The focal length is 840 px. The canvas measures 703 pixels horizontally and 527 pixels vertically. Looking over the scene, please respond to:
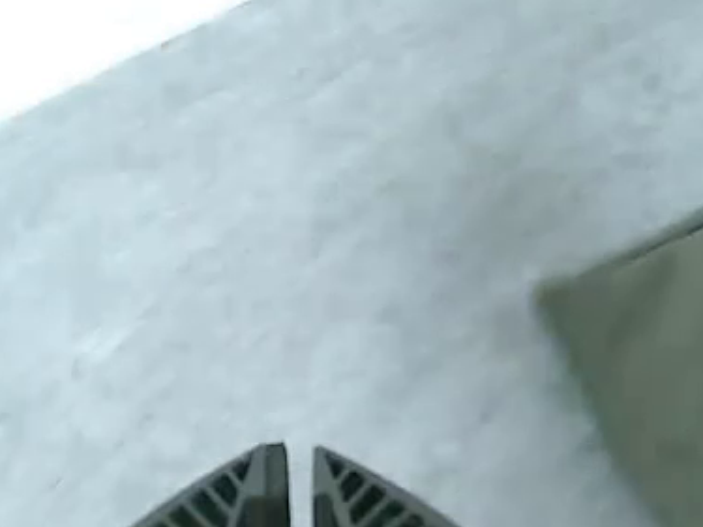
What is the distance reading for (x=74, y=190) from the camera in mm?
351

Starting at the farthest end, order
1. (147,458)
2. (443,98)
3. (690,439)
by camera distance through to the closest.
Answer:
1. (443,98)
2. (147,458)
3. (690,439)

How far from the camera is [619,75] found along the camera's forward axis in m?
0.33

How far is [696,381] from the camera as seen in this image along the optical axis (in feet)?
0.93

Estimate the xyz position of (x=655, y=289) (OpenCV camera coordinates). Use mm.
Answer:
(105, 9, 296)

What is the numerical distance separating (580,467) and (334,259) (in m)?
0.12

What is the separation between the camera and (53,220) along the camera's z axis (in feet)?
1.14

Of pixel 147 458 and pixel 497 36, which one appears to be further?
pixel 497 36

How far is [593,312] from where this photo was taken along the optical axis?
0.974 feet

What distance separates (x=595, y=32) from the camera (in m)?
0.34

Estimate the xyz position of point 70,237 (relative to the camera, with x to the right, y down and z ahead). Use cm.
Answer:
(-11.4, -1.1, 34.4)

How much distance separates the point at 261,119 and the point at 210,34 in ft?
0.16

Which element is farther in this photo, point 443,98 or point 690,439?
point 443,98

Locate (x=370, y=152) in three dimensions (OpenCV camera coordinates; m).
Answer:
(0.007, -0.043, 0.334)

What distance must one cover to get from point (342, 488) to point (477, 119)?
23.3cm

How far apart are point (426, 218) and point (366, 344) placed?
0.05 meters

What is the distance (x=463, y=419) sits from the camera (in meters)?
0.29

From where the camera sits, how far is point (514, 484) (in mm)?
282

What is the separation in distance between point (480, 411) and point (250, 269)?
0.10 meters

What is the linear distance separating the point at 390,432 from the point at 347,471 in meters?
0.17

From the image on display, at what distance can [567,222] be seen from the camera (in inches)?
12.22

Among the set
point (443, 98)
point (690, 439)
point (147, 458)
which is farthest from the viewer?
point (443, 98)

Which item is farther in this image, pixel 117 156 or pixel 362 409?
pixel 117 156
